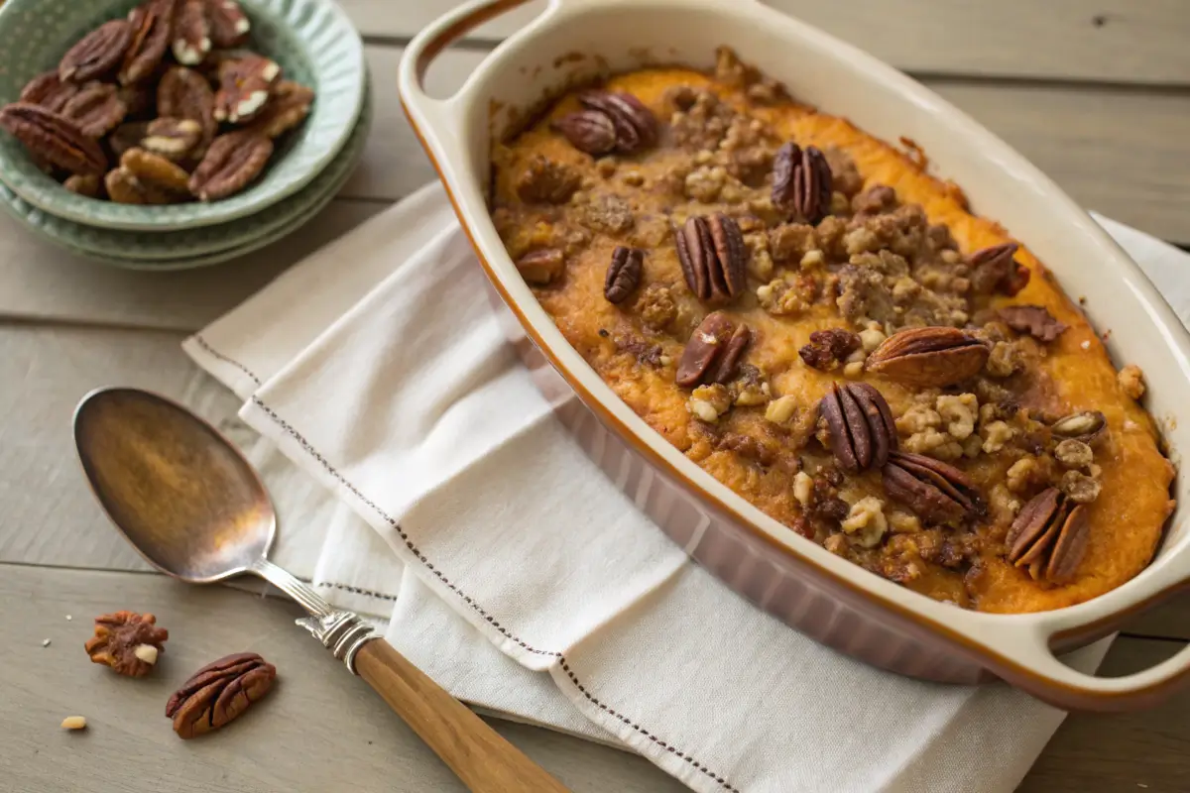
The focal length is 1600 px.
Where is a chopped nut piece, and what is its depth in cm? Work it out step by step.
Position in the image: (125, 641)
Edges: (87, 649), (168, 632)
Apparent size = sqrt((168 - 87)^2 + (649 - 632)^2) = 83 px
Real size: about 2.5 cm
Distance = focal length * real size / apparent size = 1600 * 2.5 / 83 = 48.2 cm
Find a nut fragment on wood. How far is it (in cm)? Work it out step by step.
Position in the image: (219, 693)
Edges: (174, 722), (270, 663)
Apparent size = sqrt((270 - 174)^2 + (722 - 663)^2) = 113 px
Real size: about 3.4 cm
Distance = focal length * real size / apparent size = 1600 * 3.4 / 113 = 48.1 cm
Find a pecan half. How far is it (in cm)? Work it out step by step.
Position in the image: (928, 357)
Edges: (868, 359), (989, 353)
Apparent size = sqrt((989 - 868)^2 + (359 - 353)^2) = 121 px
Real size: about 3.6 cm
Distance = focal length * real size / apparent size = 1600 * 3.6 / 121 = 47.6 cm
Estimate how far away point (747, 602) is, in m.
0.486
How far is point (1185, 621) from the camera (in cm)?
49.3
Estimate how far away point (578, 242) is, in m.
0.505
